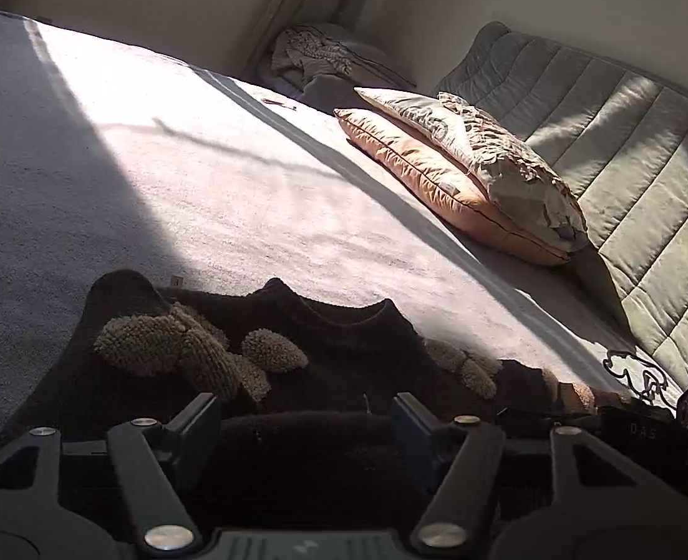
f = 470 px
Looking at the spot at pixel (372, 221) and the spot at pixel (468, 94), what sits nearer the lens is the spot at pixel (372, 221).
When the spot at pixel (48, 255) and the spot at pixel (75, 161) are compared by distance to the camera, the closer is the spot at pixel (48, 255).
In this photo, of the spot at pixel (32, 26) and the spot at pixel (407, 5), the one closer to the camera is the spot at pixel (32, 26).
The distance separating the spot at pixel (48, 255) and the spot at pixel (372, 221) is roughly 50.7 centimeters.
The spot at pixel (456, 364) is at a depth of 41.4 centimeters.
Taking depth into account, the spot at pixel (407, 5) and the spot at pixel (468, 94) are 99.2 centimeters apart.
